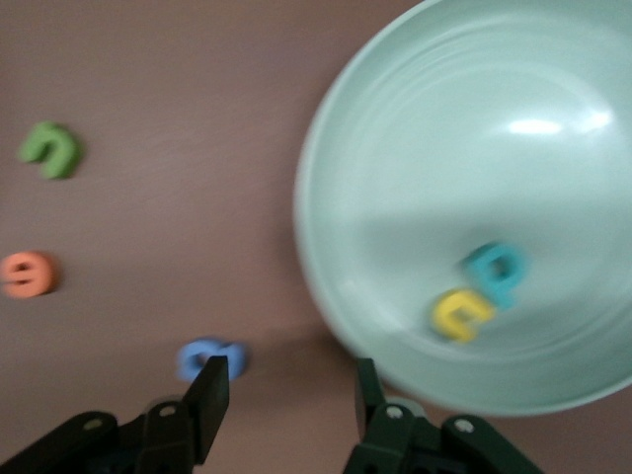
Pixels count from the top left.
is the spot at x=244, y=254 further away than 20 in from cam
No
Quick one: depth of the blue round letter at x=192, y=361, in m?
About 0.211 m from the camera.
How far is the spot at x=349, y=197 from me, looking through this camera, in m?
Estimated at 0.190 m.
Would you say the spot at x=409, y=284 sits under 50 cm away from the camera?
Yes
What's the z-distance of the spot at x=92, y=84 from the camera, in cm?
Estimated at 20.2 cm.
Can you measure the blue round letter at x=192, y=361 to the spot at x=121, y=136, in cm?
The distance is about 12.9 cm.
